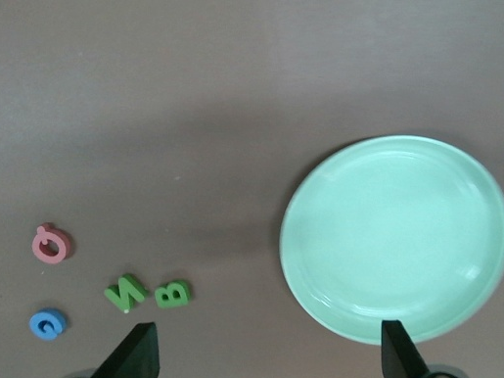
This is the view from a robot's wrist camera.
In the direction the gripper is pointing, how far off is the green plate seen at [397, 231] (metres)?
The green plate seen at [397, 231]: 0.186 m.

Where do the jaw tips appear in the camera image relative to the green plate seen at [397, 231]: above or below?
In the camera image, the jaw tips are below the green plate seen at [397, 231].

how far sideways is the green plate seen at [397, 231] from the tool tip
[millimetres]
It's 107 mm right.

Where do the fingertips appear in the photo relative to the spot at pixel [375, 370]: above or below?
The fingertips appear above the spot at pixel [375, 370] in the photo.

